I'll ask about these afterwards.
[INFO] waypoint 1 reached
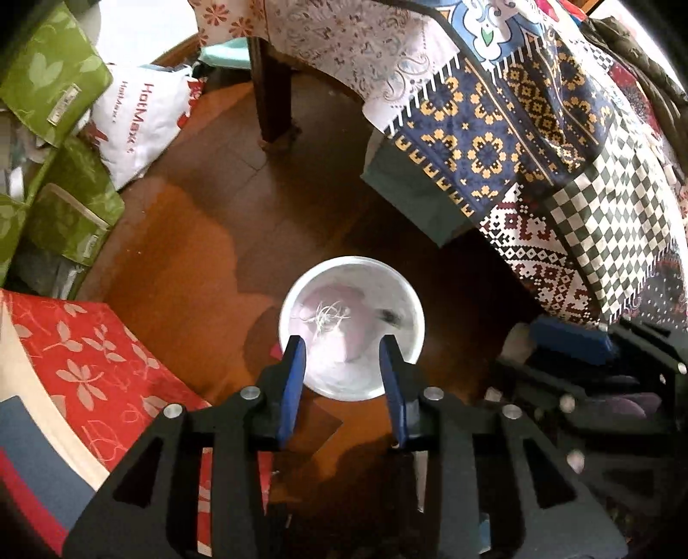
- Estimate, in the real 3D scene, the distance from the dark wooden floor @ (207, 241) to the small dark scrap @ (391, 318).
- 16.3 inches.
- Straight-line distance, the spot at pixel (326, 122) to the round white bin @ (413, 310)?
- 20.6 inches.
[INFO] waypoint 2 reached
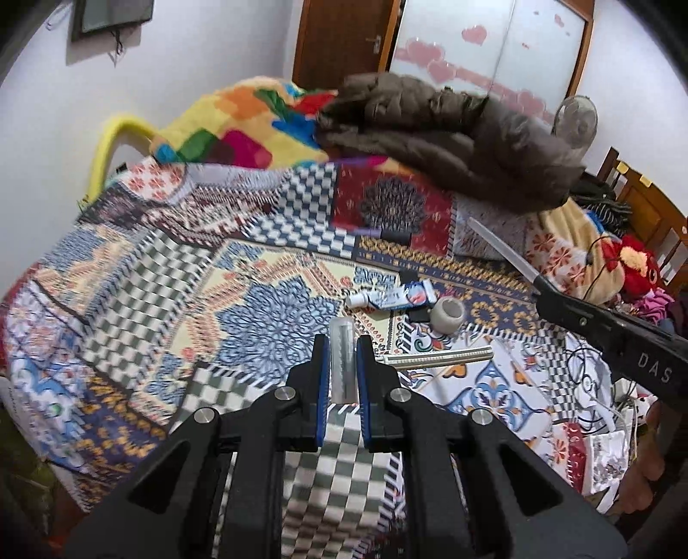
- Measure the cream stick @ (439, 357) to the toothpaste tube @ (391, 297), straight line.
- 6.4 inches.
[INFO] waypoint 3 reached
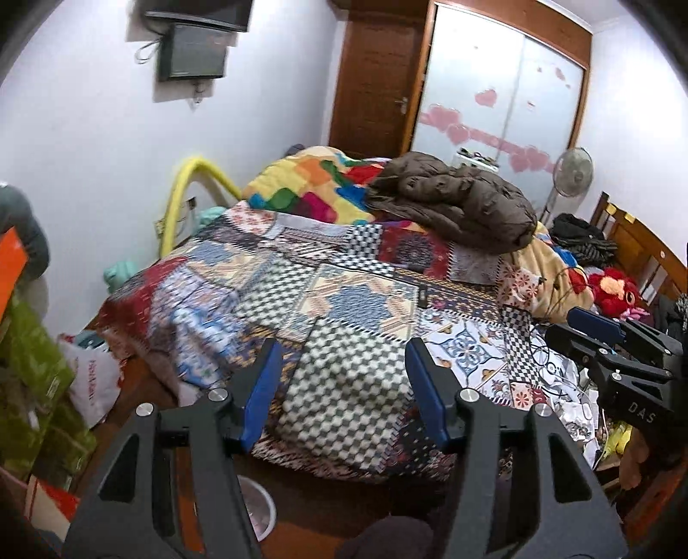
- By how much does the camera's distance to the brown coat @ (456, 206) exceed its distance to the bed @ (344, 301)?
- 5.4 inches.
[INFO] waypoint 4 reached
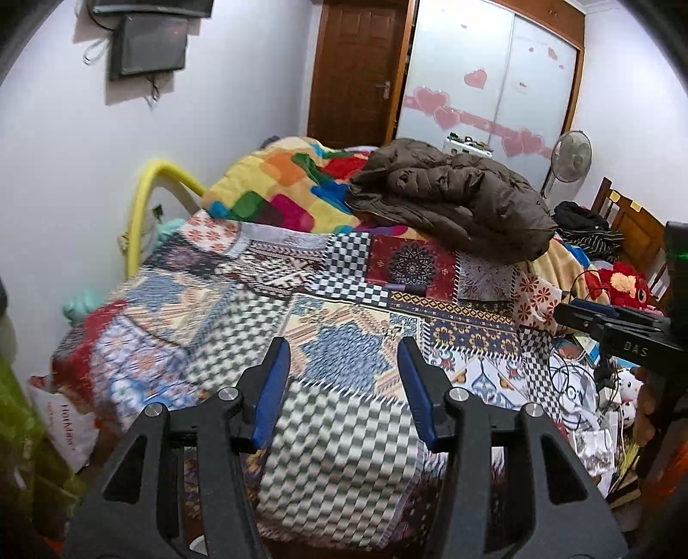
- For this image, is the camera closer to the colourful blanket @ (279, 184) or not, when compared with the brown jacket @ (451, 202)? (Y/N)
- N.
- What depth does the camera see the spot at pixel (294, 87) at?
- 81.2 inches.
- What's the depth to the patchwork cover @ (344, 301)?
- 18.7 inches.
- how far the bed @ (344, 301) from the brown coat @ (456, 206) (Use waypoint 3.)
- 16.6 inches.
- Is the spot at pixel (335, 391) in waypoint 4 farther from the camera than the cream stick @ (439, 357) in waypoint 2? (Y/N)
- Y.
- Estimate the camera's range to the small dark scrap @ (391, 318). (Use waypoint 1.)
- 15.6 inches.
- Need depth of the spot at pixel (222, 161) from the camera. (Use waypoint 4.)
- 57.7 inches.
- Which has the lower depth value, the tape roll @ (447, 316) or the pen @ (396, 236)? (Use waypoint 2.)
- The tape roll.
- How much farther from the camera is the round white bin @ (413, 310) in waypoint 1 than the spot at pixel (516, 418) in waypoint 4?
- 10.8 inches.
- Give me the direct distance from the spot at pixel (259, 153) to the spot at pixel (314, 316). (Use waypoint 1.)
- 15.9 inches.
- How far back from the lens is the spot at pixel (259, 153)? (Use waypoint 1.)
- 22.0 inches.
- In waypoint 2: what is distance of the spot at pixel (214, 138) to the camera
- 18.1 inches.
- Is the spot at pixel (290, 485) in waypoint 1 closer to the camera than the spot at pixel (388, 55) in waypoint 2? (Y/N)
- Y.
